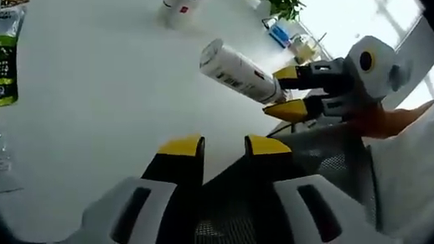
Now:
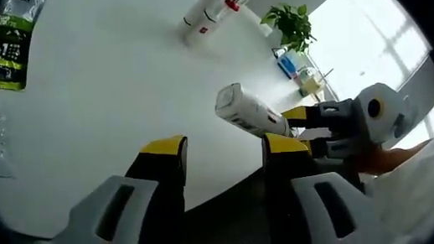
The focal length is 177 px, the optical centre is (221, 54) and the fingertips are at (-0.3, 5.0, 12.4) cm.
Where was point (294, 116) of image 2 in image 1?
[284, 75]
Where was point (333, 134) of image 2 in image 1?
[327, 93]
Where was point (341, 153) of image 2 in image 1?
[338, 110]
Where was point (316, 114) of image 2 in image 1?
[307, 73]
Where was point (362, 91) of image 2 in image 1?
[352, 47]
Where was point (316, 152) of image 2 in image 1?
[312, 109]
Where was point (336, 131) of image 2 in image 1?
[331, 90]
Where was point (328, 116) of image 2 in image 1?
[321, 74]
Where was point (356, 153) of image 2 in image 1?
[355, 110]
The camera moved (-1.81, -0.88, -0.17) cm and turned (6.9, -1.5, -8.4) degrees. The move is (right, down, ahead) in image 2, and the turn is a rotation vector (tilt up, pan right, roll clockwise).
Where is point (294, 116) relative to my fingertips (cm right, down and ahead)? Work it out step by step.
Same point in image 1: (284, 75)
Lens distortion: too large to triangulate
Estimated depth ~ 19.1 cm
Right of the camera ~ 8.8 cm
Down from the camera ~ 7.4 cm
Offset = (right, down, depth) - fingertips = (8.8, 7.4, 19.1) - (-0.3, 5.0, 12.4) = (9.1, 2.4, 6.7) cm
If I closed now, would that point be between the fingertips? no
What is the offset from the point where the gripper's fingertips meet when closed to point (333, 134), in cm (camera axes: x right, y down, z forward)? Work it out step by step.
Same point in image 1: (327, 93)
Lens distortion: too large to triangulate
Estimated depth ~ 19.2 cm
Right of the camera ~ 15.5 cm
Down from the camera ~ 11.1 cm
Offset = (right, down, depth) - fingertips = (15.5, 11.1, 19.2) - (-0.3, 5.0, 12.4) = (15.8, 6.1, 6.8) cm
If I closed now, would that point be between the fingertips? no
